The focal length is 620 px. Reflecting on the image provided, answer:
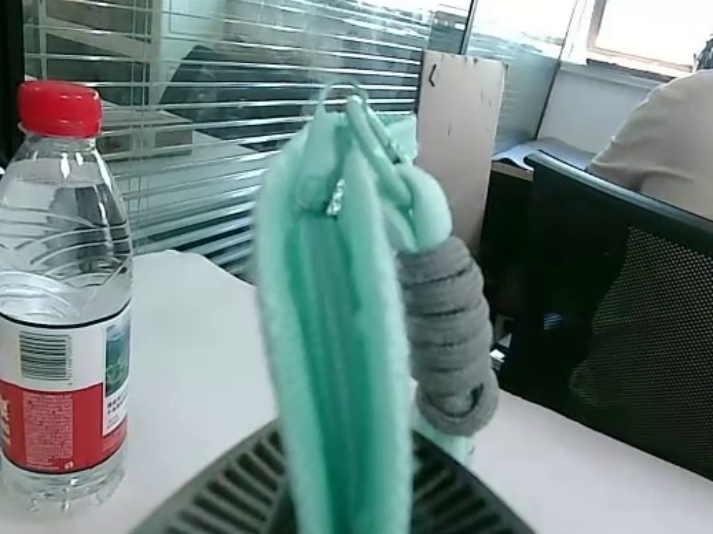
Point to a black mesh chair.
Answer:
[671, 343]

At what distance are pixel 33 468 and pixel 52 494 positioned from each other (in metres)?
0.019

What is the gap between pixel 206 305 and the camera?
0.517 m

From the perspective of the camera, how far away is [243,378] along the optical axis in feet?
1.459

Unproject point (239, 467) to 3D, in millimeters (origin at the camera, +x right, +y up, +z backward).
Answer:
(-19, -33, -103)

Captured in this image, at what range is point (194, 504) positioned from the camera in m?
0.095

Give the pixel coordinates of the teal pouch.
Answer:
(333, 413)

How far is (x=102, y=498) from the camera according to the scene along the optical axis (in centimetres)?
32.7

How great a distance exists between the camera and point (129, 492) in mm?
337

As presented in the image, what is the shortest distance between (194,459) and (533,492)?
21.8 cm

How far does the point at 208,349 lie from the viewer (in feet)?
1.524

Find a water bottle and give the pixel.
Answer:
(59, 304)

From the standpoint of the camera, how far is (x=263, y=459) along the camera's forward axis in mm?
106

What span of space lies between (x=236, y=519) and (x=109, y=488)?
274mm

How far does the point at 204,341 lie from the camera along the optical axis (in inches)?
18.60

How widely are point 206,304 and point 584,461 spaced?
12.44 inches

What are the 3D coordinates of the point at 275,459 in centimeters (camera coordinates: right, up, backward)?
(-1.4, -3.3, -10.5)
